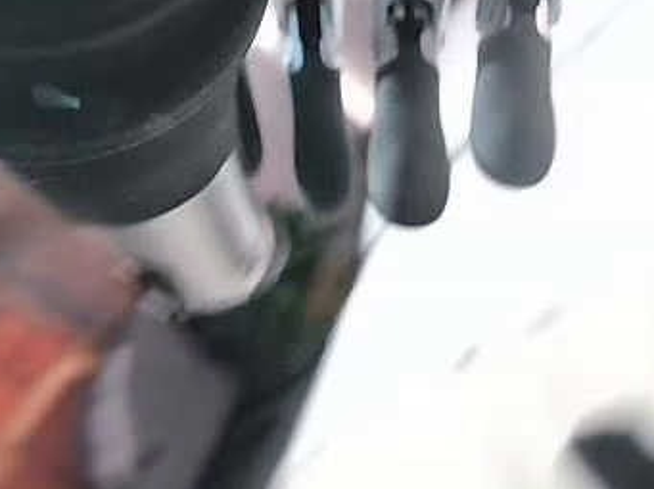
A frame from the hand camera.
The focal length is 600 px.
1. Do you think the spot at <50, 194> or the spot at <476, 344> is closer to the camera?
spot at <50, 194>
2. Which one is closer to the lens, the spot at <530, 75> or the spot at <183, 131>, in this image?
spot at <183, 131>
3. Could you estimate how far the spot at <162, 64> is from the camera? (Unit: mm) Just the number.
60
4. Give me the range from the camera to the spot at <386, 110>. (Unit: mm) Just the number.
135
